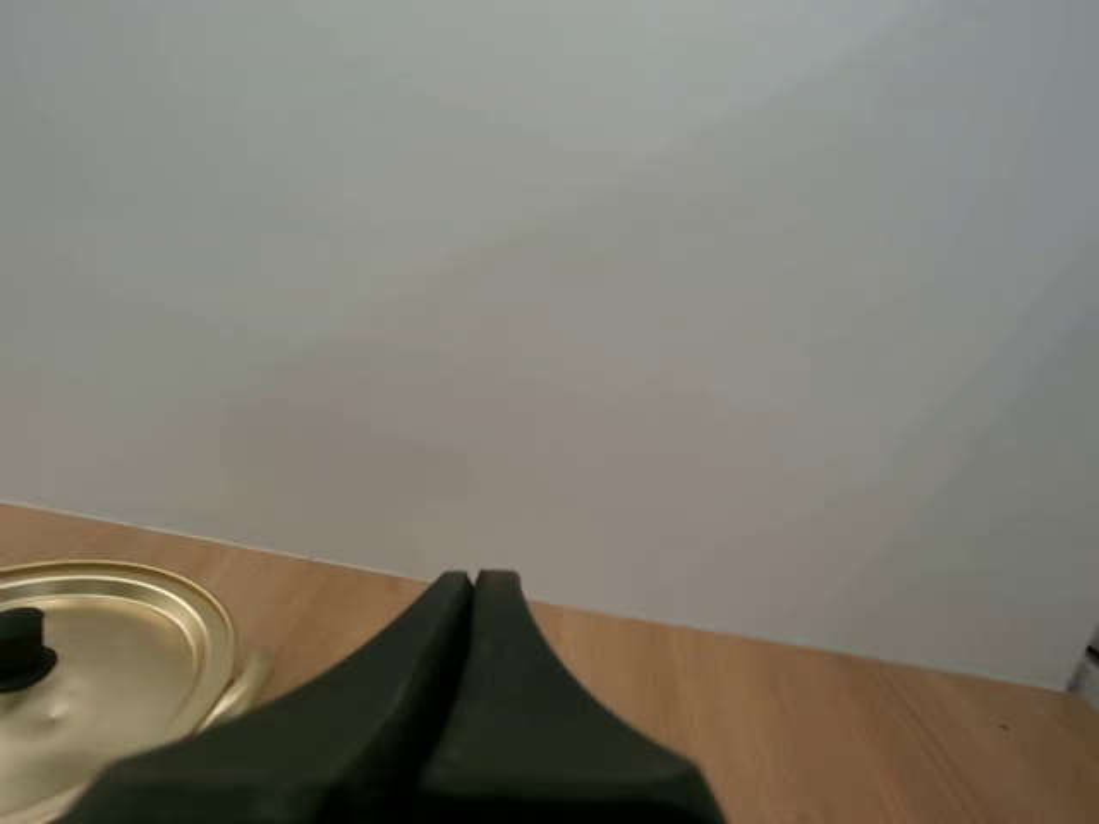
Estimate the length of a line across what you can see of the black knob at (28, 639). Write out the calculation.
True span: about 3.1 cm
Endpoints: (28, 608), (28, 685)
Span in the image = 685 - 608 = 77 px
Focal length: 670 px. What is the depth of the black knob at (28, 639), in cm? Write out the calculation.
Distance from the camera = focal length * true span / span in the image = 670 * 3.1 / 77 = 27.0 cm
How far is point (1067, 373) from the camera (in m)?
0.440
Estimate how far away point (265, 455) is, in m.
0.497
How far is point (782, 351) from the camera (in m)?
0.447
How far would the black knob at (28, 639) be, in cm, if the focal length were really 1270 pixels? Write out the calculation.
Distance from the camera = focal length * true span / span in the image = 1270 * 3.1 / 77 = 51.1 cm
